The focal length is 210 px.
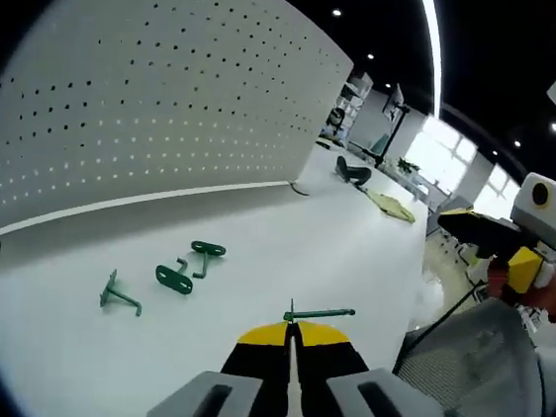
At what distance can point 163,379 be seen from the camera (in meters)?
0.11

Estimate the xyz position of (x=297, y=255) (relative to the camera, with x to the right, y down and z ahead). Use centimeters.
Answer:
(3.0, 7.3, 32.1)

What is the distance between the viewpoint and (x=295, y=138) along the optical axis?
46.3 cm

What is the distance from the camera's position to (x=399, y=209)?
795mm

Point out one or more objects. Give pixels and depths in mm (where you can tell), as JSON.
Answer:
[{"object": "white table", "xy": [343, 228], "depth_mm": 461}, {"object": "white perforated mounting plate", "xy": [154, 91], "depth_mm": 203}, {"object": "green hook", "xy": [317, 312]}]

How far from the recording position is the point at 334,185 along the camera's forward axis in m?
0.73

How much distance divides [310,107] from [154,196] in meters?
0.36

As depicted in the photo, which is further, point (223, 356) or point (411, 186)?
point (411, 186)

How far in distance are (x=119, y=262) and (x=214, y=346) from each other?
5.63 inches

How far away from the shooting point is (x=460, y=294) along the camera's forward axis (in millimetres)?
2037

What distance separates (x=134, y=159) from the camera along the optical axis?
23.9 centimetres

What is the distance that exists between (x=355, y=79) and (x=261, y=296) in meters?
5.24

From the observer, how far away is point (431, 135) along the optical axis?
4199mm

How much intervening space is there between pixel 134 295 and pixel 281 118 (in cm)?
38.3

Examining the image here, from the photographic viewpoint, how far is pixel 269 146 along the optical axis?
16.63 inches

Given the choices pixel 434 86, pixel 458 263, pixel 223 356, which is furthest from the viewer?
pixel 458 263

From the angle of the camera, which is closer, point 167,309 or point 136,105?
point 167,309

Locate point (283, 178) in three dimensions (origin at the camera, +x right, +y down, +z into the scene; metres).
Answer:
(0.013, -0.077, 0.529)
